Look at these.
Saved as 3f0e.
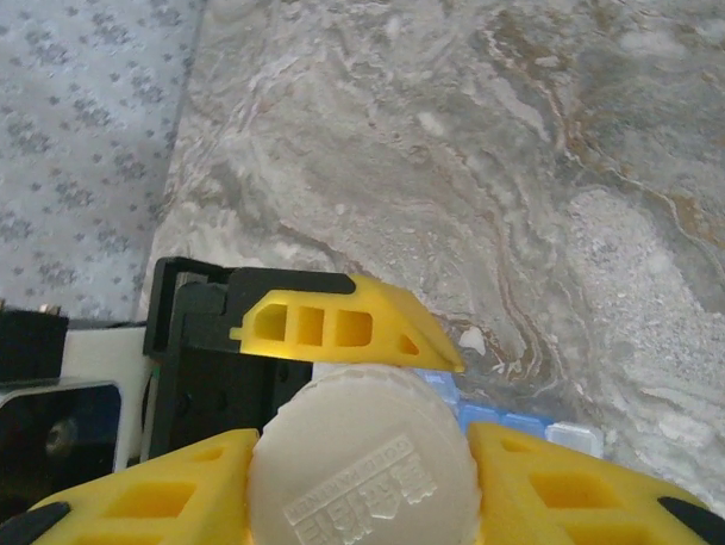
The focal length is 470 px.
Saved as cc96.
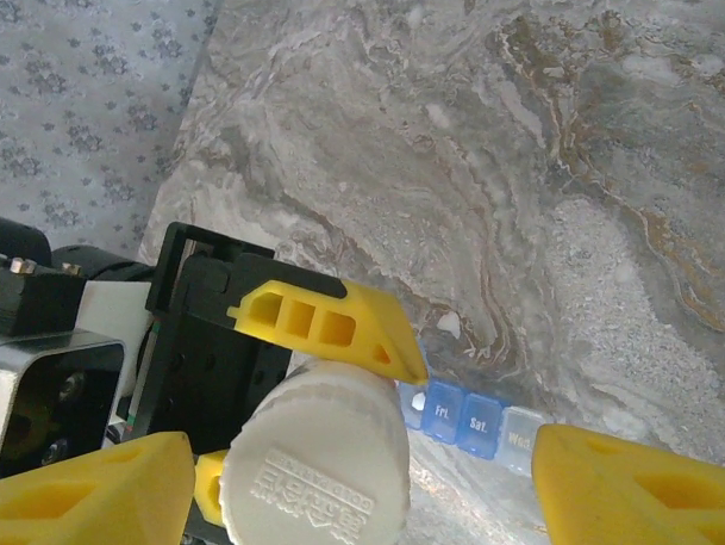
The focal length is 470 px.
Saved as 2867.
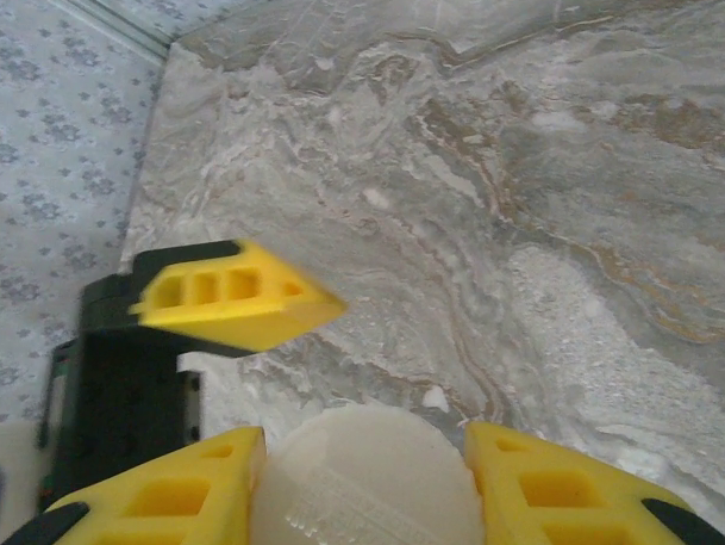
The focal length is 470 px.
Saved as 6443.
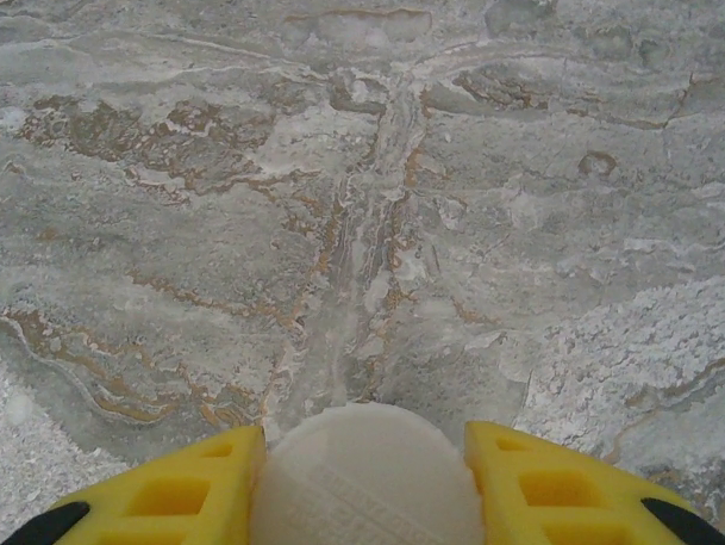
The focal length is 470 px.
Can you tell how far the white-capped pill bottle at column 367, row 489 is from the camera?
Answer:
~3.2 inches.
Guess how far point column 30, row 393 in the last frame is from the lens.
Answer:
~7.4 inches.
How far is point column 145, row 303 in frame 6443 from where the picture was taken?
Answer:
~7.6 inches.
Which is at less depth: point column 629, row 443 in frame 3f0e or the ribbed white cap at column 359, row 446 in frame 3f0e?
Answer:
The ribbed white cap at column 359, row 446 in frame 3f0e.
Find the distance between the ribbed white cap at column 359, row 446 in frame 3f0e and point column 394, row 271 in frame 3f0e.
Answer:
~12.4 inches.
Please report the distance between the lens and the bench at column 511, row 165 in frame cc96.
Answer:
~14.0 inches.
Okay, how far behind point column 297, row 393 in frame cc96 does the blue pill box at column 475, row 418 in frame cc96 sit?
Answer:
~8.4 inches.
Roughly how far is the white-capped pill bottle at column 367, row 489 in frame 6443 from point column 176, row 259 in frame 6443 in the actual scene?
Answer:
~5.8 inches.
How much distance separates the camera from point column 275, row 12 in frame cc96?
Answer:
~22.7 inches.
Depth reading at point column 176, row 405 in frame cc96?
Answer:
~6.5 inches.
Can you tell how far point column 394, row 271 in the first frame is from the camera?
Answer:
~15.5 inches.
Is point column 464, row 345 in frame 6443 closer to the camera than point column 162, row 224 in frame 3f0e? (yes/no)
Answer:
Yes.
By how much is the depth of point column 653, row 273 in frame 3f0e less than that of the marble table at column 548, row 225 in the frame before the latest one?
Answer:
2.1 inches.
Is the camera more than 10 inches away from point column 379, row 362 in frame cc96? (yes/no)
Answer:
No.
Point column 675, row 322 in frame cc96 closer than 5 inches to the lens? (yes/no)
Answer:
No.
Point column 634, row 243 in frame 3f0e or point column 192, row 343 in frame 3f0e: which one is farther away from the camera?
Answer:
Point column 634, row 243 in frame 3f0e.
